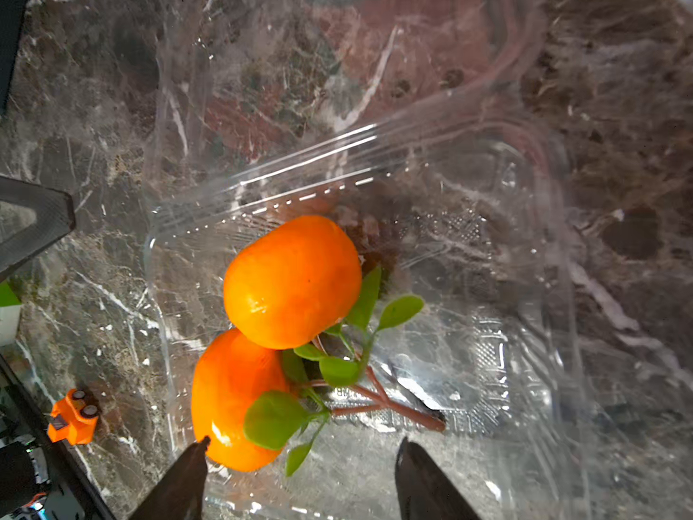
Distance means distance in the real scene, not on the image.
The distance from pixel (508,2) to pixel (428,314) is 4.9 inches.
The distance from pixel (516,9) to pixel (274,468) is 9.8 inches.
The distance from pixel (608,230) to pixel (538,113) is 1.9 inches.
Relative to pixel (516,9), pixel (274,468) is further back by 2.1 inches.
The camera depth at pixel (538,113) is 5.6 inches.
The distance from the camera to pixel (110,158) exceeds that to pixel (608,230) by 4.2 inches.
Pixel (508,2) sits 5.7 inches from the camera.
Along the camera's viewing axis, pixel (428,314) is 6.3 inches out.
